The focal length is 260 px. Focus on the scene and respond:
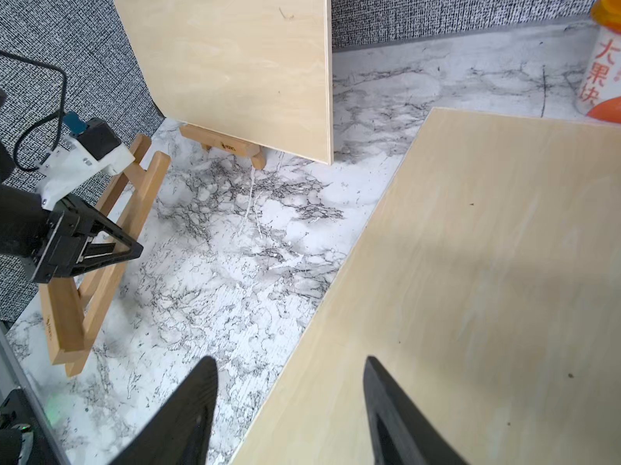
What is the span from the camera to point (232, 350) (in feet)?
0.994

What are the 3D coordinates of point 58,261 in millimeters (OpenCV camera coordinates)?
(-223, 24, 213)

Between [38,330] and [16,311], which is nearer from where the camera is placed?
[38,330]

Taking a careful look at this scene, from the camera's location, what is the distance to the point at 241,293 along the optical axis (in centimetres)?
33.6

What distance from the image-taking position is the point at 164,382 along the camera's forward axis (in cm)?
31.3

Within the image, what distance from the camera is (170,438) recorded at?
6.2cm

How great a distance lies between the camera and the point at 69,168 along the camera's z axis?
223mm

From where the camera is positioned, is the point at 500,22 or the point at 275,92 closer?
the point at 275,92

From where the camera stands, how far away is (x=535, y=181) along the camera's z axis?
0.280 m

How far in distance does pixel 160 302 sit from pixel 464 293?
1.267ft

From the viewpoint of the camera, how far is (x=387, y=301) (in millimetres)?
271

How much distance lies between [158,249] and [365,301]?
1.166 feet

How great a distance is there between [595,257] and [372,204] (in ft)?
0.636

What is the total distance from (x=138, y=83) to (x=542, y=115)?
75.8 centimetres

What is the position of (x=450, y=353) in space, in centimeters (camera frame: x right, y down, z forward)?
(11.8, 9.6, 23.6)

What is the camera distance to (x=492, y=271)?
25.5 centimetres

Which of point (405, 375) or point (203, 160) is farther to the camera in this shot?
point (203, 160)
